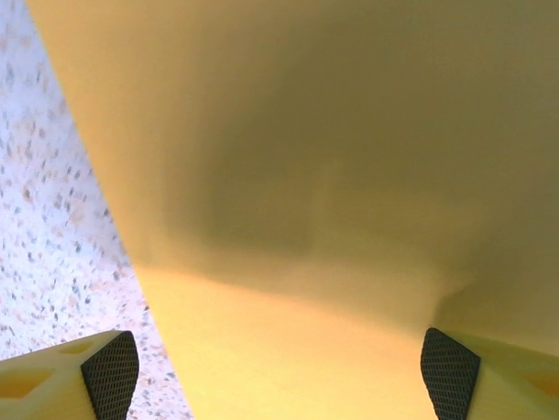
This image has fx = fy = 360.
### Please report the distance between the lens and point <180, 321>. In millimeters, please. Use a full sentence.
Point <180, 321> lies at roughly 121 mm from the camera.

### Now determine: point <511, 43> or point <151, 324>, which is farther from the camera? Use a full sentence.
For point <511, 43> versus point <151, 324>, the deeper object is point <151, 324>.

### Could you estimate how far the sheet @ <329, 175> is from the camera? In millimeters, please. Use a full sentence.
The camera depth at the sheet @ <329, 175> is 94 mm.

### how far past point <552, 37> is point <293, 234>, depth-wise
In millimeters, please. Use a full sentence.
Depth-wise, point <293, 234> exceeds point <552, 37> by 27 mm.

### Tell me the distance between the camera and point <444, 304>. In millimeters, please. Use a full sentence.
In camera coordinates, point <444, 304> has a depth of 96 mm.

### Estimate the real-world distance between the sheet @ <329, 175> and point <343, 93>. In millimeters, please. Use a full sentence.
The distance separating the sheet @ <329, 175> and point <343, 93> is roughly 20 mm.

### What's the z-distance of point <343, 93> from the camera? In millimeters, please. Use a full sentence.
Relative to the camera, point <343, 93> sits at a depth of 88 mm.

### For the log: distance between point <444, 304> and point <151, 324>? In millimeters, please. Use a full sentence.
The Euclidean distance from point <444, 304> to point <151, 324> measures 95 mm.

